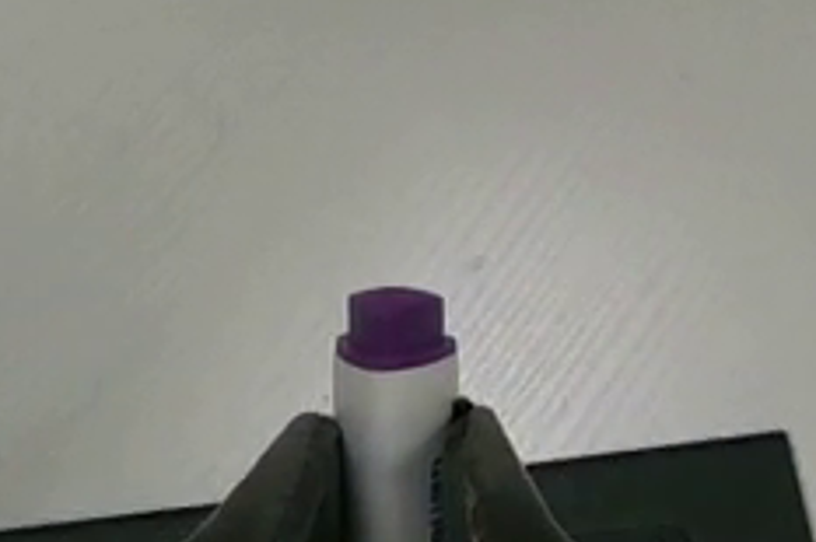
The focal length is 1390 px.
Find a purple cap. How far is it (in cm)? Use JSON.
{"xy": [390, 354], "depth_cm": 13.9}
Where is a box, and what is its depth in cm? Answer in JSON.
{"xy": [635, 494], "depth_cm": 18.2}
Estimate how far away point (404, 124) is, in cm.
35.0
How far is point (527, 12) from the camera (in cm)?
36.5
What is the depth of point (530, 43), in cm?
36.0
